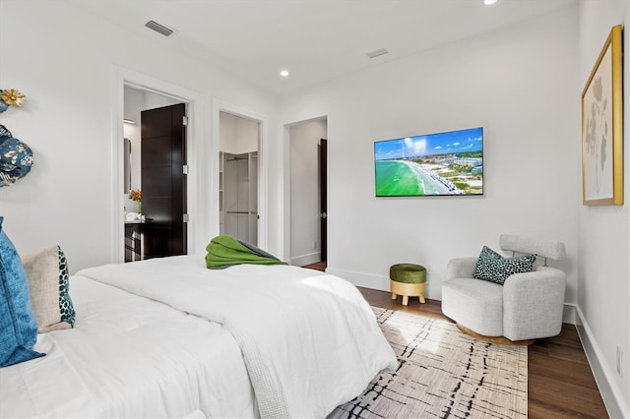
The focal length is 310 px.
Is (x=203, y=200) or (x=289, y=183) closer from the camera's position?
(x=203, y=200)

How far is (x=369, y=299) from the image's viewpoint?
3607 millimetres

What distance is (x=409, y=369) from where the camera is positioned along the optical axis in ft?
6.81

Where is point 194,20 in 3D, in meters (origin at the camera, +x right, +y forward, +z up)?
(-1.14, 2.96, 1.79)

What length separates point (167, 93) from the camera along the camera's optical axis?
350cm

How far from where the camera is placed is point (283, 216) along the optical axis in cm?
490

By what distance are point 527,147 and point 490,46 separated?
3.66 ft

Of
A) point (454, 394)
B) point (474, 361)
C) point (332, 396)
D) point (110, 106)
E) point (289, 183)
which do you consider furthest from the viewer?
point (289, 183)

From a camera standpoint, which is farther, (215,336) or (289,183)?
(289,183)

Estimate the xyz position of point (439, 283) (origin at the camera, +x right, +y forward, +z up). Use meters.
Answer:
(1.42, 3.56, -0.85)

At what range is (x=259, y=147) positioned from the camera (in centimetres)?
477

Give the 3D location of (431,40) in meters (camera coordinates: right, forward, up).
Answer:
(1.26, 3.39, 1.83)

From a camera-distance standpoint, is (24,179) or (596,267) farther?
(24,179)

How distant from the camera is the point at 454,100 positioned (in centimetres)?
346

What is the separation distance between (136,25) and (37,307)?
9.63ft

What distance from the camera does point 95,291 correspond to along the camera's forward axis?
1.69 meters

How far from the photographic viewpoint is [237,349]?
114cm

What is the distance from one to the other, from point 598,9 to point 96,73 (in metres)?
3.99

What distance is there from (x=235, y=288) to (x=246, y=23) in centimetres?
264

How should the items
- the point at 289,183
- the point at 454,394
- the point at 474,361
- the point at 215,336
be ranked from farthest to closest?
the point at 289,183, the point at 474,361, the point at 454,394, the point at 215,336

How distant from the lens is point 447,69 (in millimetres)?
3496

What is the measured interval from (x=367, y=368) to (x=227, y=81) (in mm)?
3844

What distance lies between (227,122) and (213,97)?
6.61 ft
